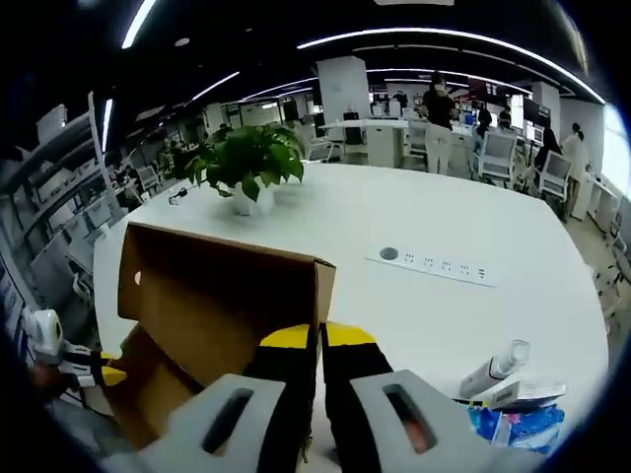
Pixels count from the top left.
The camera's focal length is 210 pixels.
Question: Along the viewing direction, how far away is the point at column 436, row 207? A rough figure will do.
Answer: 0.5m.

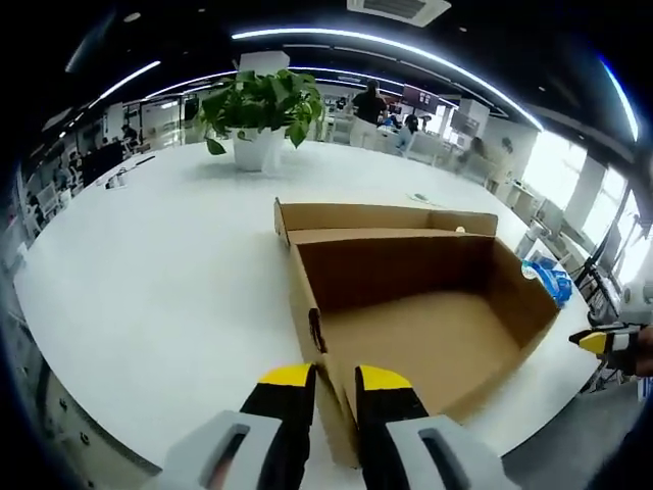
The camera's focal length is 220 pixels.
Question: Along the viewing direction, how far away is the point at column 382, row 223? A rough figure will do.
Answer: 0.3m.

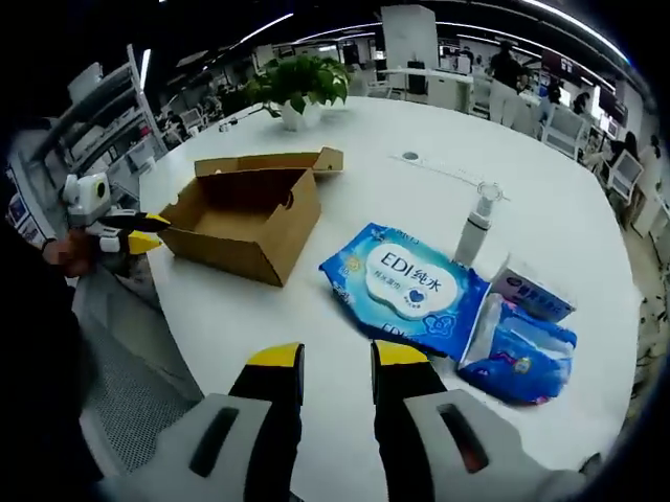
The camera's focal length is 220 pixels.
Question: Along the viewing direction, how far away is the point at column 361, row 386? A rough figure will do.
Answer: 0.2m.

